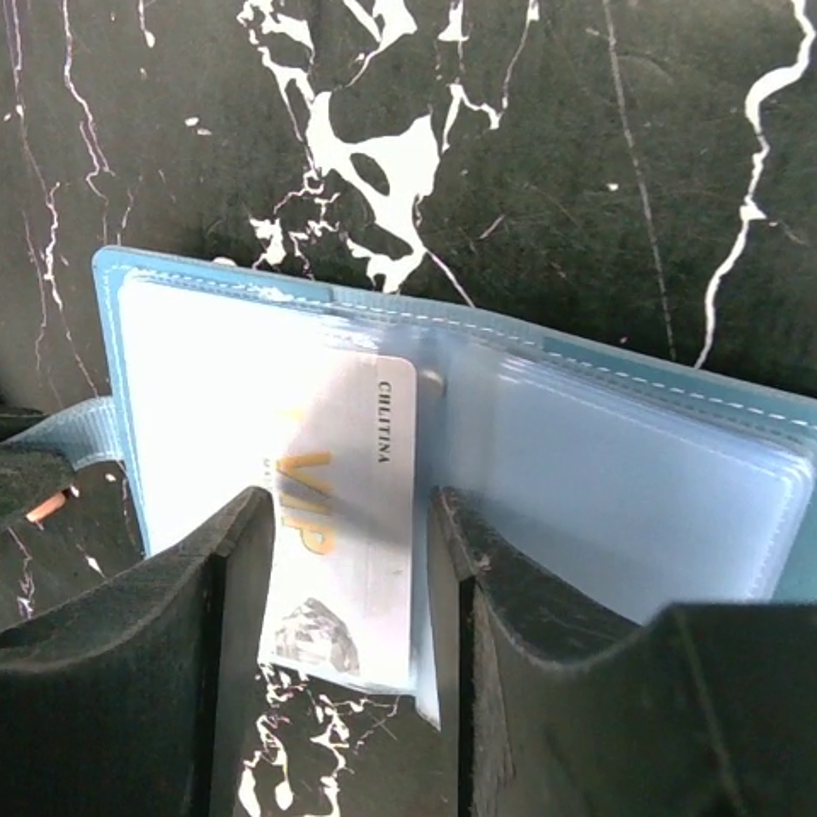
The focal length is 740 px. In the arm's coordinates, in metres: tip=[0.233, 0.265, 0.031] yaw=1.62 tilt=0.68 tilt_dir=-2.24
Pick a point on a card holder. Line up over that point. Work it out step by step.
Card holder: at (686, 485)
Spot straight below the gripper: (355, 495)
Gap right in the picture ≈ 0.061 m
Gap up in the picture ≈ 0.020 m
Picture right, in the arm's axes = (cos(yaw), sin(yaw)) = (cos(1.62), sin(1.62)) = (-0.049, 0.999)
Picture up, in the arm's axes = (-sin(yaw), cos(yaw)) = (-0.999, -0.049)
Move = gap right × picture right + gap up × picture up = 0.061 × (-0.049, 0.999) + 0.020 × (-0.999, -0.049) = (-0.023, 0.060) m
Goal = tip + move = (0.233, 0.265) + (-0.023, 0.060) = (0.210, 0.325) m
Length of the move = √((-0.023)² + 0.060²) = 0.064 m
Lined up to begin with (within 0.02 m)? 0.064 ≥ 0.02, so no
